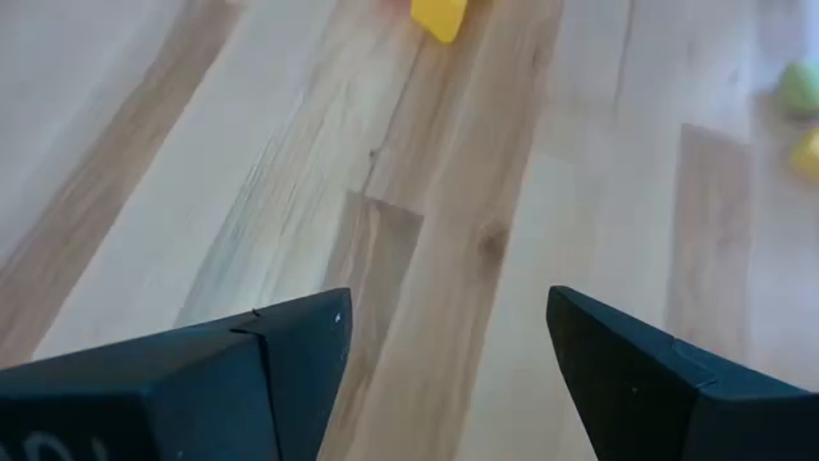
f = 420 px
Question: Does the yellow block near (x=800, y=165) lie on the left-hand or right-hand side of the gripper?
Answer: Looks like right.

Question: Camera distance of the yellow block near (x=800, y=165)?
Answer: 25.2cm from the camera.

